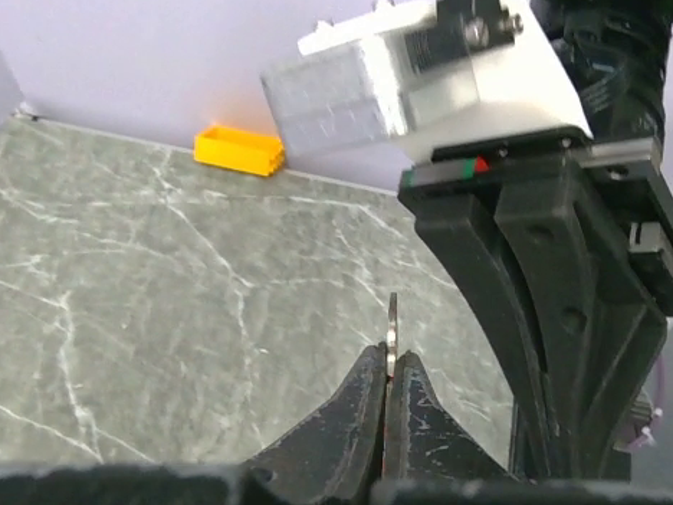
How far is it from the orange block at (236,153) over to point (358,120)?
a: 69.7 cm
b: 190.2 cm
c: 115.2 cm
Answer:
a
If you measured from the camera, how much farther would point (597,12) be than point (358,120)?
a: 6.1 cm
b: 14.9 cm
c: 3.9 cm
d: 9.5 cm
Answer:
a
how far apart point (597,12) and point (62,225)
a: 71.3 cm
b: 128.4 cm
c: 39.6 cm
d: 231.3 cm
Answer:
a
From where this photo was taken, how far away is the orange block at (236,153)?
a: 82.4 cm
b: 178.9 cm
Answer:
a
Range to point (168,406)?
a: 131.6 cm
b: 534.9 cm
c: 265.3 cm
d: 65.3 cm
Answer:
d
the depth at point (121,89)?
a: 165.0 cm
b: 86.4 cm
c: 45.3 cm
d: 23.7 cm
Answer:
b
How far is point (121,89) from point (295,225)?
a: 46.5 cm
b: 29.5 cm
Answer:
b
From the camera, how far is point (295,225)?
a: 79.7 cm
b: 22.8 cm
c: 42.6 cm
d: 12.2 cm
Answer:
a
